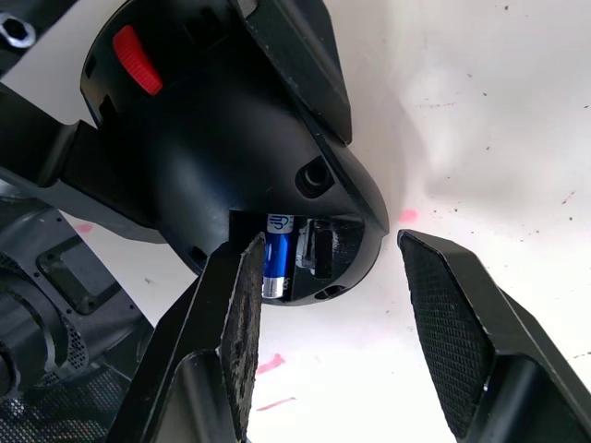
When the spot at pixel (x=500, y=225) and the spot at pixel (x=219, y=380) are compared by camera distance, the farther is the spot at pixel (x=500, y=225).
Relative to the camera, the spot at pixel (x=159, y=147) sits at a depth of 3.8 inches.
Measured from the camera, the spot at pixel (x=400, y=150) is 4.4 inches away.
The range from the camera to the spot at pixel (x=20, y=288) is 11.5 inches.
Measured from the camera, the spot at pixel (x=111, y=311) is 12.9 inches away.
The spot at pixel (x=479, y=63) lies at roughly 3.9 inches from the camera.
